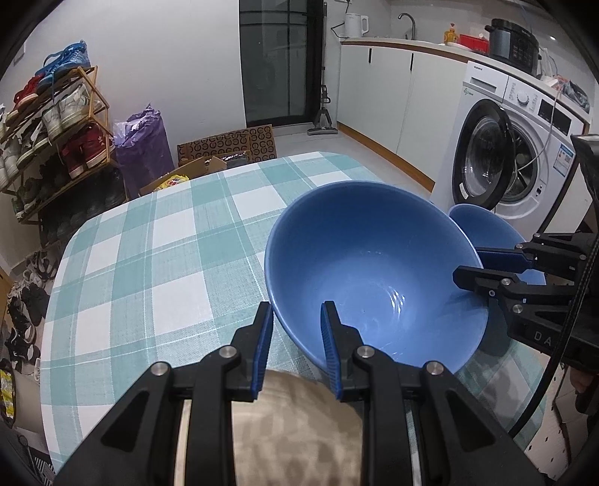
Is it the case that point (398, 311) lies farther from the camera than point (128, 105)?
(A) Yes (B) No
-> (B)
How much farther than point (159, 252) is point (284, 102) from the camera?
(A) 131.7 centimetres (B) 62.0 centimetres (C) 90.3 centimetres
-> (A)
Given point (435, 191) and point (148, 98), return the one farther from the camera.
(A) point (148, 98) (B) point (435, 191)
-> (B)
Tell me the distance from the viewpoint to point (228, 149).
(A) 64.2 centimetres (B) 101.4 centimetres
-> (B)
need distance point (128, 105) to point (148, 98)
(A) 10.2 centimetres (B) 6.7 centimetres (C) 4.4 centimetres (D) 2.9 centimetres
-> (A)
